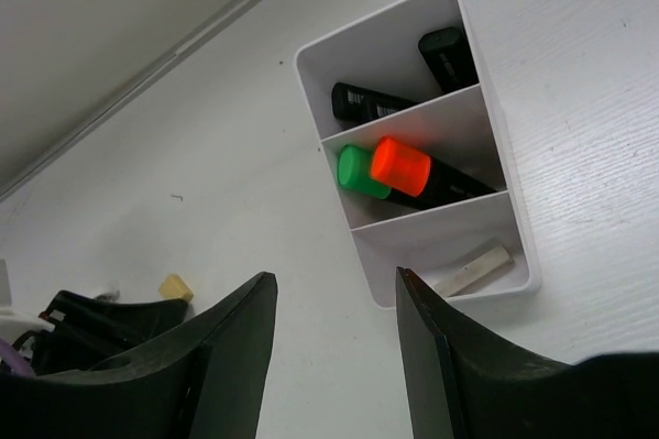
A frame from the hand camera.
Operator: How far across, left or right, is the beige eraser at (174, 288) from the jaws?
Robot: 170 millimetres to the left
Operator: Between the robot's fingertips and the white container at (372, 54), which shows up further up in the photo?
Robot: the white container at (372, 54)
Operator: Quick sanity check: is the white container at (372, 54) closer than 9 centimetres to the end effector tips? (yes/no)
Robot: no
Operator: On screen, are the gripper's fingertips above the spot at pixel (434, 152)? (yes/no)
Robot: no
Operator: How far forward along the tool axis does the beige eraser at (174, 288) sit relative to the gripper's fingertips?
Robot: 147 millimetres
